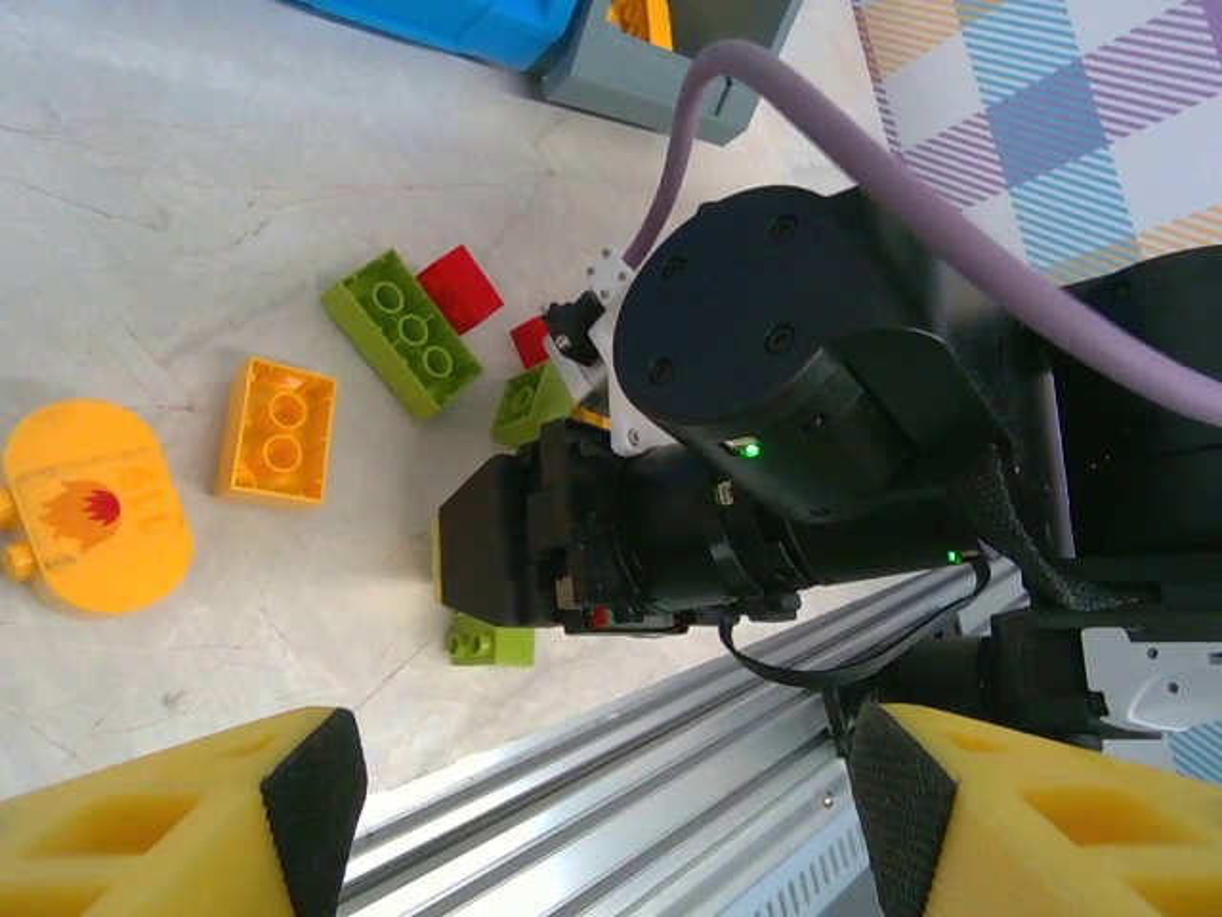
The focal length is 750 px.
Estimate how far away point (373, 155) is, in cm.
33.7
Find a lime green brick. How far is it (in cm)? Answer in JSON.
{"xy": [401, 333], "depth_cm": 30.2}
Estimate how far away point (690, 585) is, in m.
0.24
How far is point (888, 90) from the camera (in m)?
0.82
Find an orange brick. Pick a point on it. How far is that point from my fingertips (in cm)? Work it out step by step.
Where the fingertips would meet: pixel (606, 744), depth ≈ 9.3 cm
Orange brick: pixel (279, 428), depth ≈ 26.1 cm
Ahead = object depth - fingertip depth = 26.1 - 9.3 = 16.8 cm
Right of the fingertips ≈ -11.3 cm
Down from the fingertips ≈ -4.6 cm
Straight-line distance = sqrt(ahead^2 + right^2 + down^2) = sqrt(16.8^2 + (-11.3)^2 + (-4.6)^2) = 20.8 cm
